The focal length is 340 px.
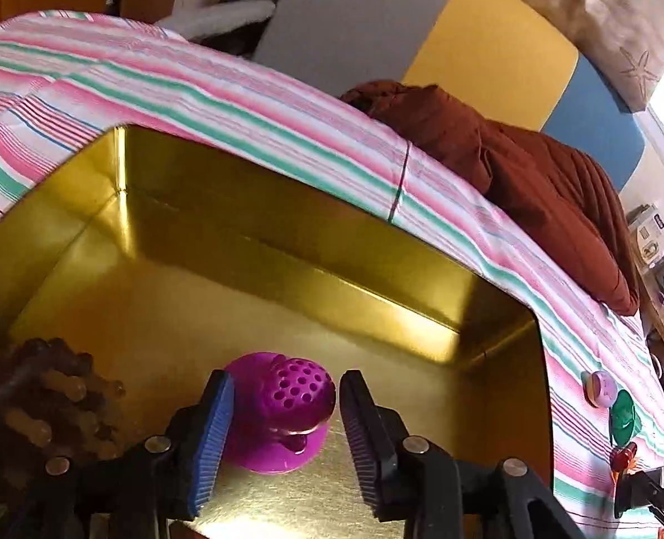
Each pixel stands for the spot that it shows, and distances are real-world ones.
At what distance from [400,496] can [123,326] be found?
0.137 metres

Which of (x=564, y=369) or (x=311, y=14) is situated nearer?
(x=564, y=369)

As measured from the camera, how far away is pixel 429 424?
17.3cm

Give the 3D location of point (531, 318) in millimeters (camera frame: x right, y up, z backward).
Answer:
(124, -28, -184)

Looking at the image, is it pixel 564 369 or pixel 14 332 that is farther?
pixel 564 369

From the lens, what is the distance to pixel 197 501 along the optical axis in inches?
2.33

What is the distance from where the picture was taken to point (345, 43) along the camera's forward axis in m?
0.721

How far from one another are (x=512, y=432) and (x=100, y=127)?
34.5cm

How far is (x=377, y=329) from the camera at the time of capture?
19.6cm

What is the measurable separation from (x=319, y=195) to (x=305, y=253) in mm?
40

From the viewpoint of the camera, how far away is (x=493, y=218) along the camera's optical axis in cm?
35.9

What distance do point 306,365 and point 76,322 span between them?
11.0 cm

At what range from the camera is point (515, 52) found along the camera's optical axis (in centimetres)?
64.1

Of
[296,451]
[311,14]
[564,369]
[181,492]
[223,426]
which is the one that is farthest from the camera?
[311,14]

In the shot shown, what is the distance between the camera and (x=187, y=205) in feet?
0.594

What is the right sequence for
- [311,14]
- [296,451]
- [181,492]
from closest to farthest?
[181,492]
[296,451]
[311,14]

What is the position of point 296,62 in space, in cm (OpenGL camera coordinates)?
(-7.4, 53.3, -76.6)

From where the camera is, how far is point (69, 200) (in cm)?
13.1

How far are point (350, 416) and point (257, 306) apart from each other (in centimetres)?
9.2

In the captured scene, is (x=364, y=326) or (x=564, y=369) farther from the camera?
(x=564, y=369)

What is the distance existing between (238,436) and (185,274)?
3.52 inches

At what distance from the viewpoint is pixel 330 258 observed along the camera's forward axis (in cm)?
19.4

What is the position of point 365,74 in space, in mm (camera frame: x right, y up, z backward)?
(97, 486, -758)
